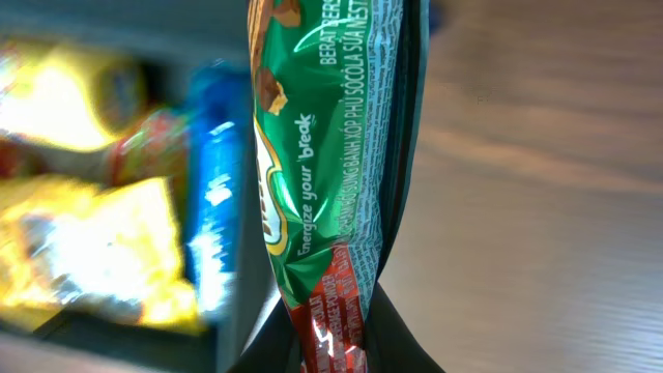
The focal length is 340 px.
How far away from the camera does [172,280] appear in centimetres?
19.7

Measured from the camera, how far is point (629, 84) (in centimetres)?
18.6

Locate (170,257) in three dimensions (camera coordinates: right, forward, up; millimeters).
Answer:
(-90, 191, -41)

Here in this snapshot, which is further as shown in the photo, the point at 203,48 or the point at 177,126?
the point at 177,126

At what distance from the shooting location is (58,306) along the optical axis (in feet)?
0.69

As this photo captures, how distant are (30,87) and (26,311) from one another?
5.72 inches

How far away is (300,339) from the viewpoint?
6.7 centimetres

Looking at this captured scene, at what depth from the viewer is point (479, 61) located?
192mm

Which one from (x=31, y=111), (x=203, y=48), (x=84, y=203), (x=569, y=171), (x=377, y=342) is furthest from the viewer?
(x=569, y=171)

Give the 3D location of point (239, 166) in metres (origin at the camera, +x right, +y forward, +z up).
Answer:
(-0.049, 0.184, 0.010)

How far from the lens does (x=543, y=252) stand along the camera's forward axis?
0.23 m

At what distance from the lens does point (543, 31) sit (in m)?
0.18

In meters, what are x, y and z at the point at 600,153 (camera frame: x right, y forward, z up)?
(0.163, 0.199, 0.019)

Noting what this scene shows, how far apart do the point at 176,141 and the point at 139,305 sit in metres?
0.10

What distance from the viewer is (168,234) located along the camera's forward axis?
18.4 cm

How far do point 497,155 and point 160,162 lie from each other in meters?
0.21

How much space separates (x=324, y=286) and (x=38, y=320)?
0.24 metres

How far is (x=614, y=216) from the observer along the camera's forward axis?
0.21 metres

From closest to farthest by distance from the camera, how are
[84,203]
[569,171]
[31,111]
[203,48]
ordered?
[203,48] → [31,111] → [84,203] → [569,171]

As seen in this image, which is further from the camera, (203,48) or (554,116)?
(554,116)

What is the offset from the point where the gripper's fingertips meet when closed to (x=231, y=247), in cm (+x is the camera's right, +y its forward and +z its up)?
(-5.7, 10.3, -0.2)

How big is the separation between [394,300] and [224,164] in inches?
6.34

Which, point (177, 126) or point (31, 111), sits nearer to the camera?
point (31, 111)

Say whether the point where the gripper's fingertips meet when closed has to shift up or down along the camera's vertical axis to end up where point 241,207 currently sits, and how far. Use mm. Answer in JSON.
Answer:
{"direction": "up", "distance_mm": 22}

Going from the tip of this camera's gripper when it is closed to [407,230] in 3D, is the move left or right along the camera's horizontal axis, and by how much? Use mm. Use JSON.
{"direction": "right", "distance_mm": 55}

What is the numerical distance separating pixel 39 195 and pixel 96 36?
0.366 feet

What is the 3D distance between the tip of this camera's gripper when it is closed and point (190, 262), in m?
0.13
